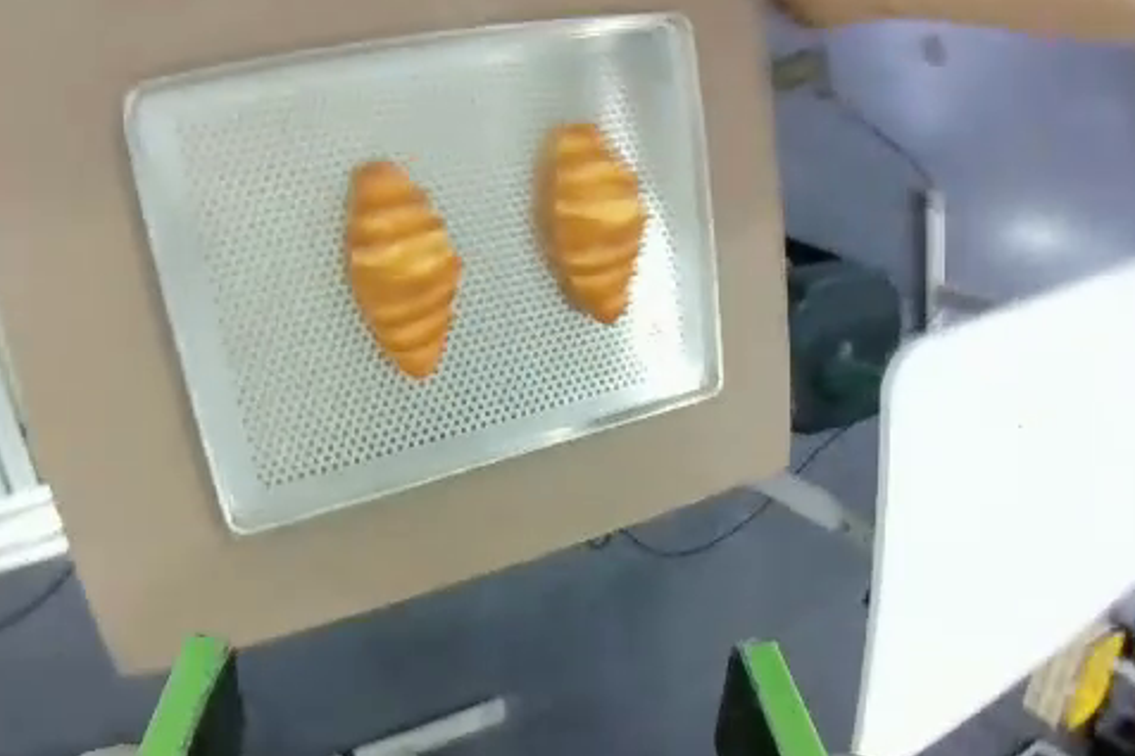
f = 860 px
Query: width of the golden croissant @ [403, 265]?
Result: 7.1 cm
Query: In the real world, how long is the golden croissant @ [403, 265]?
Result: 13.0 cm
